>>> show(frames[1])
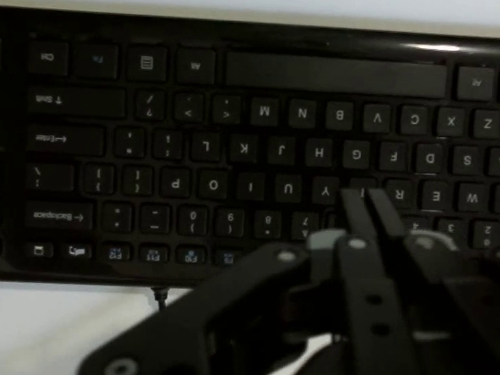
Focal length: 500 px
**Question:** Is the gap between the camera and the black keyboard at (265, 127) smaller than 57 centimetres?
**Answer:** Yes

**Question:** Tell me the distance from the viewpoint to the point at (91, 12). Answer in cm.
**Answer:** Approximately 24.6 centimetres

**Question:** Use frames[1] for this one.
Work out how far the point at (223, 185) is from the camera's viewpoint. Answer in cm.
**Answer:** Approximately 25.2 centimetres

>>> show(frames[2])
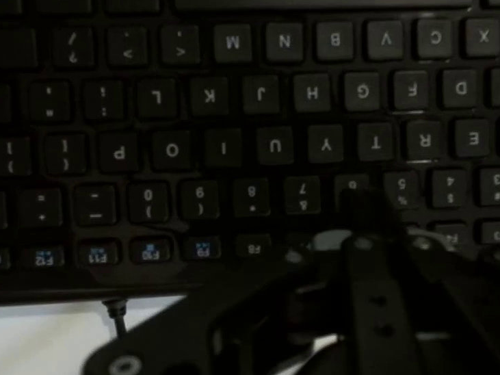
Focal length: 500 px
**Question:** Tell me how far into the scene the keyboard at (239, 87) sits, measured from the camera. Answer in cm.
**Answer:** Approximately 18.3 centimetres

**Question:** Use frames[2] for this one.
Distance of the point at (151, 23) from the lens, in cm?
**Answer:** Approximately 18.0 centimetres

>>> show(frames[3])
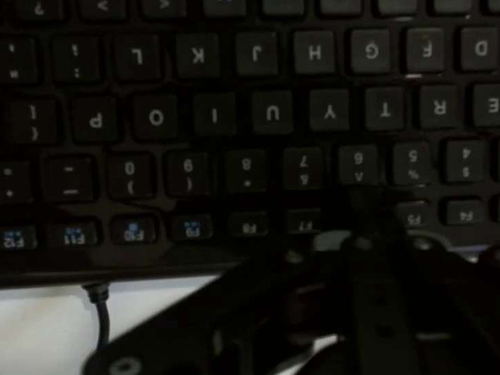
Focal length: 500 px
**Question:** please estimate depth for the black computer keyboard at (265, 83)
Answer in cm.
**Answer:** Approximately 16.3 centimetres

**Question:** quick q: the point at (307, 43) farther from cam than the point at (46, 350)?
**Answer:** No

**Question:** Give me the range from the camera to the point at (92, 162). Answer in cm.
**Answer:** Approximately 16.3 centimetres

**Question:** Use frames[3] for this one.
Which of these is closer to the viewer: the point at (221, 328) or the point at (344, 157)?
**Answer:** The point at (221, 328)

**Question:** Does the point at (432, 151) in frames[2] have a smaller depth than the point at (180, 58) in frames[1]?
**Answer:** Yes

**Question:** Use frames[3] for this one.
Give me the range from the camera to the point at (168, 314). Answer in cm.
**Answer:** Approximately 10.1 centimetres

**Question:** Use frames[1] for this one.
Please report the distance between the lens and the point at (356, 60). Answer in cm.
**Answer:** Approximately 24.4 centimetres

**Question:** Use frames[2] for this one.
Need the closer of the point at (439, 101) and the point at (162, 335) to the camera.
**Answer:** The point at (162, 335)

